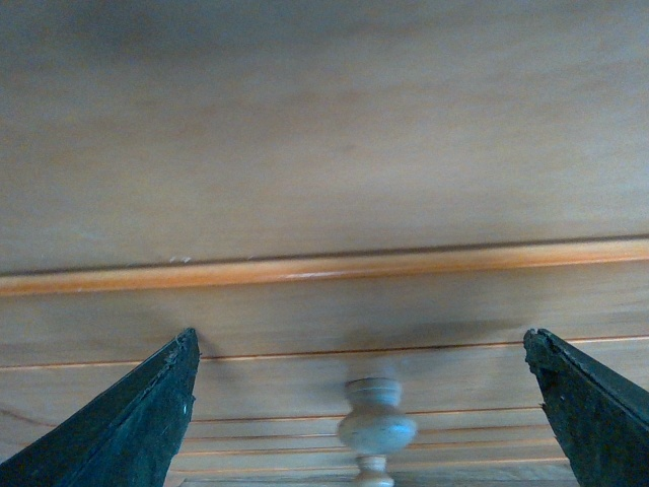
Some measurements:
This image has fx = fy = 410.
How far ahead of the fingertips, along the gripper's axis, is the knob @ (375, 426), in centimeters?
That'd be 0.8 centimeters.
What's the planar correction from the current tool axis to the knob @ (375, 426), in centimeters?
The gripper should go 0.8 centimeters right and 4.5 centimeters down.
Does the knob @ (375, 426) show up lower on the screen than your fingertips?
Yes.
